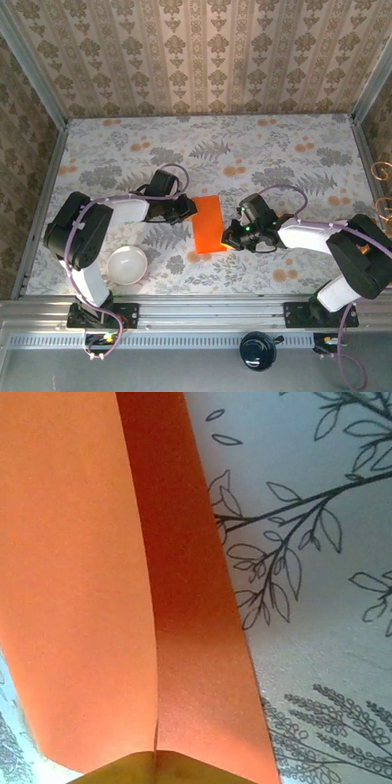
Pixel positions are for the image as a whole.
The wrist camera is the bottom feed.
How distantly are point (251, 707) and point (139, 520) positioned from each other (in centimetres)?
4.6

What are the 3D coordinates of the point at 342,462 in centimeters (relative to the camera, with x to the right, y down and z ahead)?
(2.1, -1.8, 6.7)

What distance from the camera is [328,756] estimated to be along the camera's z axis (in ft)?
0.290

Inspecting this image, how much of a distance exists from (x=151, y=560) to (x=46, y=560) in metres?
0.040

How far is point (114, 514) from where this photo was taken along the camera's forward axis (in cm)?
9.8

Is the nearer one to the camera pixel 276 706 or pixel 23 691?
pixel 276 706

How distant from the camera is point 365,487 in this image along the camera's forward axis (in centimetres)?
6.7

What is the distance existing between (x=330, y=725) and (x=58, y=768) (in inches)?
5.11

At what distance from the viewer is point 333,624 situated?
0.078m

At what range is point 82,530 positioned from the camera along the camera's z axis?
0.106m

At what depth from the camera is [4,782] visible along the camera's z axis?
0.230m

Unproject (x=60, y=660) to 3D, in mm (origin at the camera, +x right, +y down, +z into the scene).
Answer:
(-43, 23, 136)

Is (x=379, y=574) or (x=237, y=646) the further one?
(x=237, y=646)

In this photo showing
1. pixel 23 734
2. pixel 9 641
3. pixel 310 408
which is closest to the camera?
pixel 310 408

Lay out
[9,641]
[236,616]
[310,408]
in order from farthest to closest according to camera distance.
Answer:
1. [9,641]
2. [236,616]
3. [310,408]

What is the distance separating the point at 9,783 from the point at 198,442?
8.62 inches

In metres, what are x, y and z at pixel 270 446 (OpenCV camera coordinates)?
(0.012, -0.022, 0.073)

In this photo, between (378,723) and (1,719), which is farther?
(1,719)

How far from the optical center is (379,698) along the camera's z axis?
7.7 cm

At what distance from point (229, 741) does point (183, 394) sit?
74 millimetres

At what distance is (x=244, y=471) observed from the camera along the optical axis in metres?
0.077

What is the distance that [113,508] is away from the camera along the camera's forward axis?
0.319 feet
